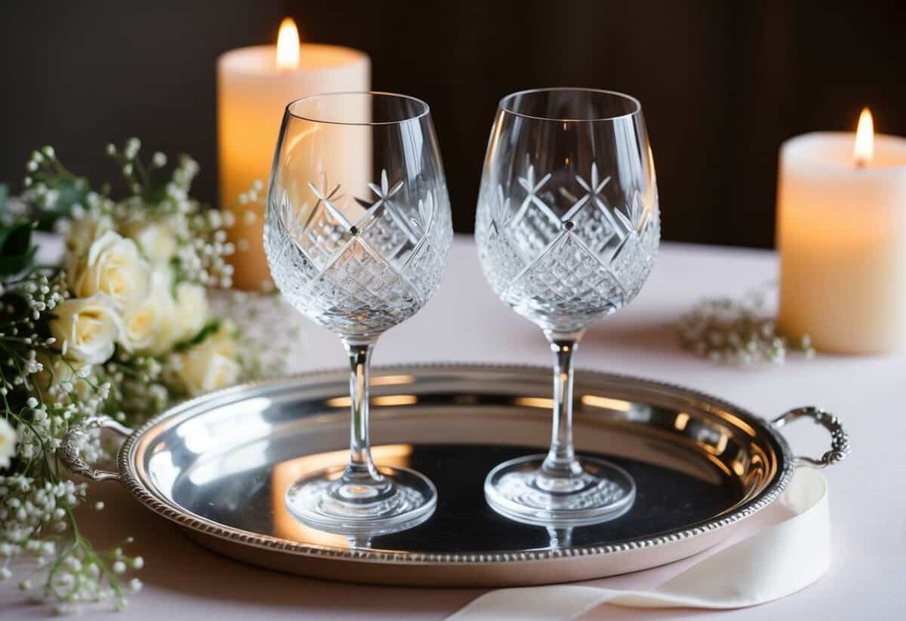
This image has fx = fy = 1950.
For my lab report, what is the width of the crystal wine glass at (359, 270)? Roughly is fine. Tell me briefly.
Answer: roughly 8 cm
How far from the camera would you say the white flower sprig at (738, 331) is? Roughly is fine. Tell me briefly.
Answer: Maybe 113 cm.
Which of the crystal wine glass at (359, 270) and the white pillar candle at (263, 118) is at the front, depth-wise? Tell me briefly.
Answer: The crystal wine glass.
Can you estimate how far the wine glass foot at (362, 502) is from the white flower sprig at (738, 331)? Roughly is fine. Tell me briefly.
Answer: Around 32 cm, point to point.
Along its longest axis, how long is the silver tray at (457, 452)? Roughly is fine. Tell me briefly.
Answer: It's about 38 cm long.
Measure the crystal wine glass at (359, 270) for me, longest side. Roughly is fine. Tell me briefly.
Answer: Around 20 cm long.
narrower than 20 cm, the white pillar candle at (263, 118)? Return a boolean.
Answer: True
